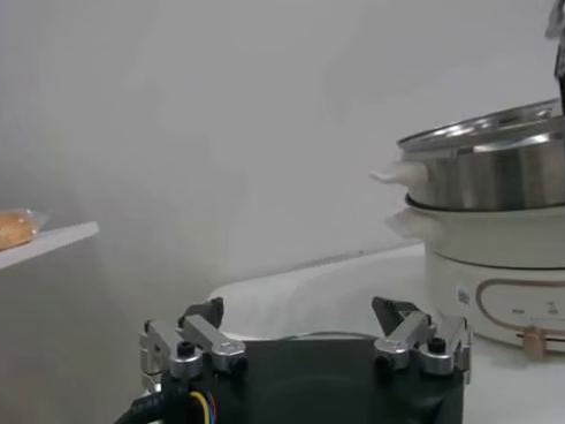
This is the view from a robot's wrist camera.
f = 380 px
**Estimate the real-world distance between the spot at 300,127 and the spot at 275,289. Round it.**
I get 32 cm.

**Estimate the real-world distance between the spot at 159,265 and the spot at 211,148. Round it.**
I get 30 cm.

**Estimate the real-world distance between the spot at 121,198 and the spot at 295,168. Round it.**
I get 40 cm.

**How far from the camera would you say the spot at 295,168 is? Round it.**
It's about 78 cm away.

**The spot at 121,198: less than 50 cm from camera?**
no

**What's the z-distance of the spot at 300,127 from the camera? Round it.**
Close to 77 cm.

